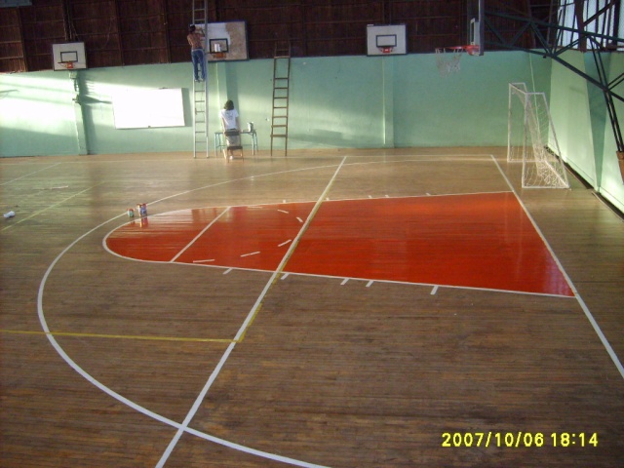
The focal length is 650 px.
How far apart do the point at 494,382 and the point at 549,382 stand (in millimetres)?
474

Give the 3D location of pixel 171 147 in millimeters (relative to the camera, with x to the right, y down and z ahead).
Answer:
(-4820, -2952, 22266)

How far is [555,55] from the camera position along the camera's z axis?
10977 mm

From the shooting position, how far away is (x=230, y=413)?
5496 millimetres

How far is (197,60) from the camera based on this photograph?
19.8m

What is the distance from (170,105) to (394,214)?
12.3m

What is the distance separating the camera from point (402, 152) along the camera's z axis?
20.2 metres

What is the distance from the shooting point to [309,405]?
557 cm

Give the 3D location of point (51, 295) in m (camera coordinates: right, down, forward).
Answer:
(-3.42, 0.81, 8.52)

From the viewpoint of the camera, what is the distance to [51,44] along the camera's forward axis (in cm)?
2183

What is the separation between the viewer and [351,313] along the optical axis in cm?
751

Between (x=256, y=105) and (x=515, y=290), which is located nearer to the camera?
(x=515, y=290)

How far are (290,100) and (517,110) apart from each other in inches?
284

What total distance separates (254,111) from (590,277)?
49.0 feet

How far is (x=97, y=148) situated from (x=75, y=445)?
18.9m

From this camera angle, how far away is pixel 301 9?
20.6 metres

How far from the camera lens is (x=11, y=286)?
898 centimetres

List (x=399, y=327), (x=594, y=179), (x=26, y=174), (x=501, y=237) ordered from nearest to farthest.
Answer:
(x=399, y=327), (x=501, y=237), (x=594, y=179), (x=26, y=174)

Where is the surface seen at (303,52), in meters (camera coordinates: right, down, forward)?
(-0.27, -5.86, 20.97)

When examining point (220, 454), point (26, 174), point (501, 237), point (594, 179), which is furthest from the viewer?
point (26, 174)

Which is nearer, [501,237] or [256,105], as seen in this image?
[501,237]

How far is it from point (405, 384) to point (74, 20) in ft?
65.3

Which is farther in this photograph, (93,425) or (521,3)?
(521,3)
